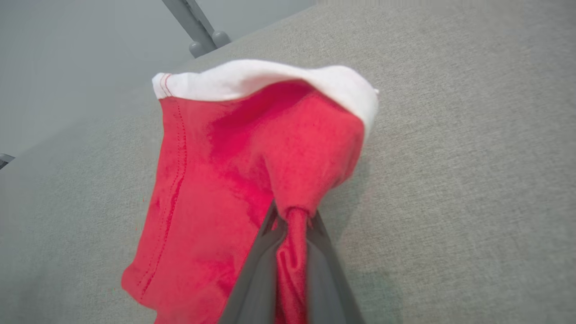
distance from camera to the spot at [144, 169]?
Roughly 9.2 in.
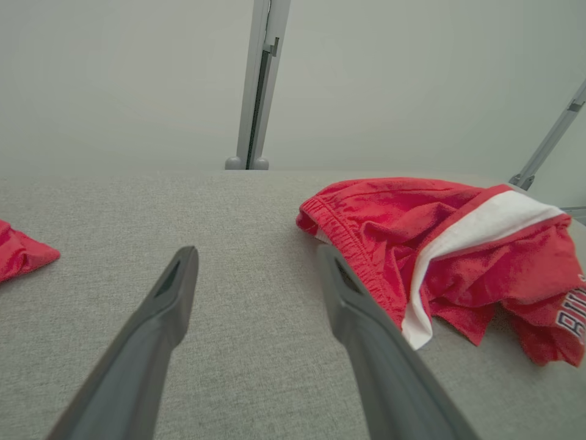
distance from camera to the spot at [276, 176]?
Roughly 16.7 in.
